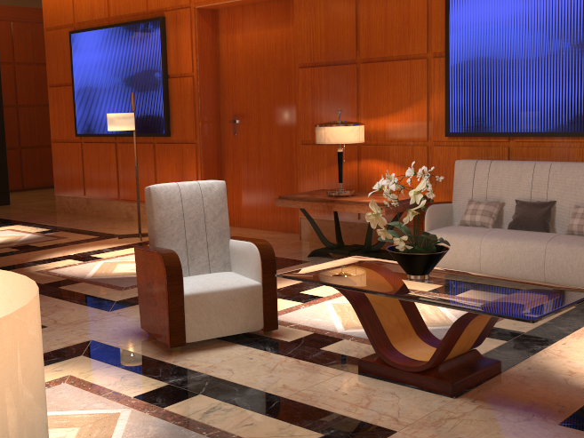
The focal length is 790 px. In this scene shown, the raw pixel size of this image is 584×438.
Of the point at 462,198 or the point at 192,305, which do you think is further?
the point at 462,198

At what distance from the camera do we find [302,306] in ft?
18.7

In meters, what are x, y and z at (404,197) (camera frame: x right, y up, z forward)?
(1.00, 0.19, 7.09)

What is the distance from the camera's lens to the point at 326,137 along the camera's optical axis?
711cm

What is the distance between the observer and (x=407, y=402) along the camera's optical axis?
150 inches

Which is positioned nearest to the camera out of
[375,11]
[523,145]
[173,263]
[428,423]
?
[428,423]

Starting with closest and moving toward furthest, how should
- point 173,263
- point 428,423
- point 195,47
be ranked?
point 428,423
point 173,263
point 195,47

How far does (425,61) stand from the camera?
7274 mm

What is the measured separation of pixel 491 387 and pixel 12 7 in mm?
13297

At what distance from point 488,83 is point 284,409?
410 centimetres

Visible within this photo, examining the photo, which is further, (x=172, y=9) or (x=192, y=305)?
(x=172, y=9)

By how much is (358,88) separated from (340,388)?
173 inches

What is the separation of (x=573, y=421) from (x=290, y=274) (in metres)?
1.65

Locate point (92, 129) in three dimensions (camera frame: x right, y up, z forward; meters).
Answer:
(-2.73, 1.23, 10.70)

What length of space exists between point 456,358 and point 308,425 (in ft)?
3.17

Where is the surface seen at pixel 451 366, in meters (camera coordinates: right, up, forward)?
(0.81, -0.75, 4.05)

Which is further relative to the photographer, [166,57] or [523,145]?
[166,57]

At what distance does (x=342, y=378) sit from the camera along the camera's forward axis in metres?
4.17

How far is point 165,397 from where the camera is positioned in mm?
3932

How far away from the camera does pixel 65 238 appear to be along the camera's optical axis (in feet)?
29.9

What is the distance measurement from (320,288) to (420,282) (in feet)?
7.12

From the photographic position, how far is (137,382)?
13.7ft

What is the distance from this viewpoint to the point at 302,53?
8.20 metres
